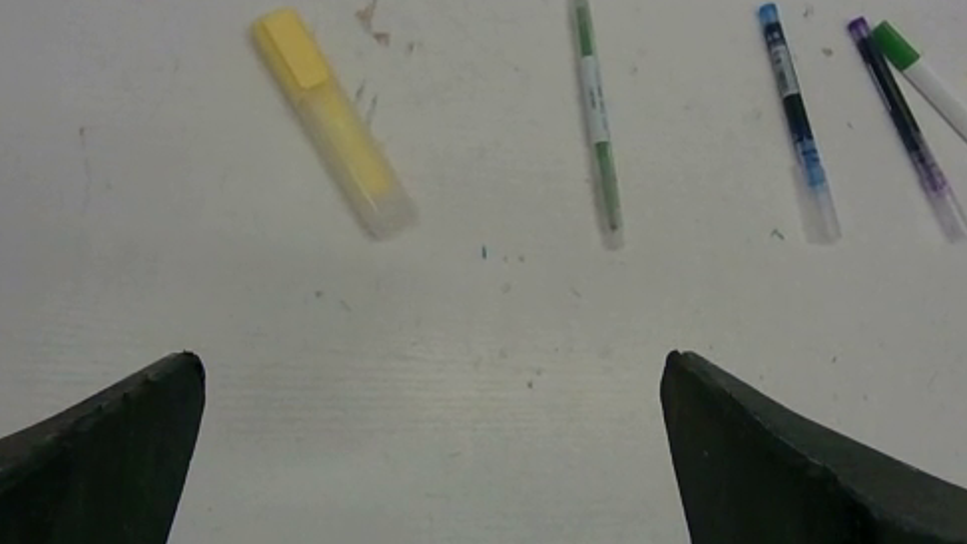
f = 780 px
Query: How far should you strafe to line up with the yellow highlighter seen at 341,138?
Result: 5.5 centimetres to the left.
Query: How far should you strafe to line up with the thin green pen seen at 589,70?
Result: 6.4 centimetres to the right.
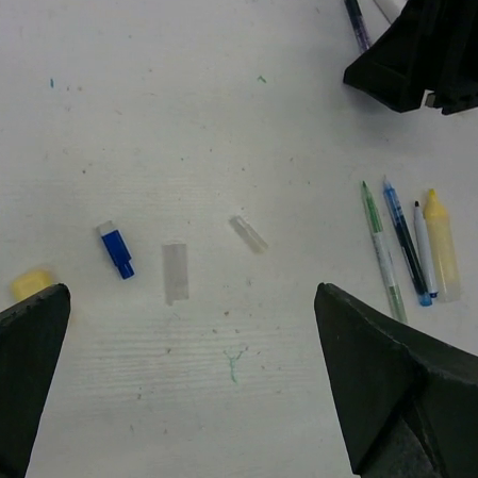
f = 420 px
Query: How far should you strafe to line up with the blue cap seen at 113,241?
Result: 6.2 centimetres to the left.
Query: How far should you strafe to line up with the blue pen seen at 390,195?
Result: 16.0 centimetres to the right.
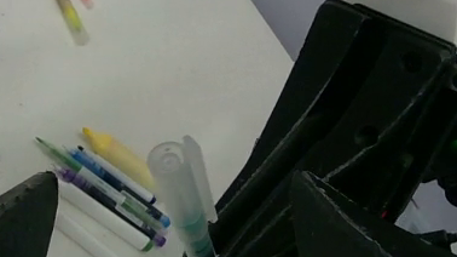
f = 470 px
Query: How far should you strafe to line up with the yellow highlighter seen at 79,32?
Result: 12.0 centimetres to the left.
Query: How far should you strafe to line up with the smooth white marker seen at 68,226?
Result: 10.1 centimetres to the left.
